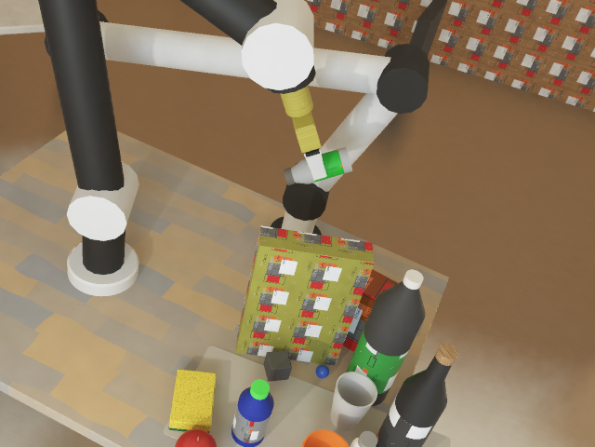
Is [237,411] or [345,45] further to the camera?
[345,45]

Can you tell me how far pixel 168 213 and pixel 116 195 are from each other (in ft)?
1.16

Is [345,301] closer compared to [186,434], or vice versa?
[186,434]

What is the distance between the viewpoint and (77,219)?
48.29 inches

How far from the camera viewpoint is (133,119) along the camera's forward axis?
2.93 meters

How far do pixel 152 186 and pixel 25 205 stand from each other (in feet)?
0.94

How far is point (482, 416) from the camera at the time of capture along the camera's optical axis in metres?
2.12

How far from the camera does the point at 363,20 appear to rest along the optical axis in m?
3.88

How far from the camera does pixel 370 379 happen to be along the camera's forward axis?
1.21 metres

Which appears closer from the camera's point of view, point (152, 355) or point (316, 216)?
point (152, 355)

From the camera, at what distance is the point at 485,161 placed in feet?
10.63

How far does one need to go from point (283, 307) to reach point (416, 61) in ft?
1.66

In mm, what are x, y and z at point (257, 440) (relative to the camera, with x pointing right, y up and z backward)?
(-69, -371, -1158)

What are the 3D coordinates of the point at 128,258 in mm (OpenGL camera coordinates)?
(-347, -72, -1392)

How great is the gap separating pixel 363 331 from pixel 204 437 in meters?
0.33

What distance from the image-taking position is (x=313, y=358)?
1320mm

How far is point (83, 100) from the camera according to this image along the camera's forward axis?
1.08 m
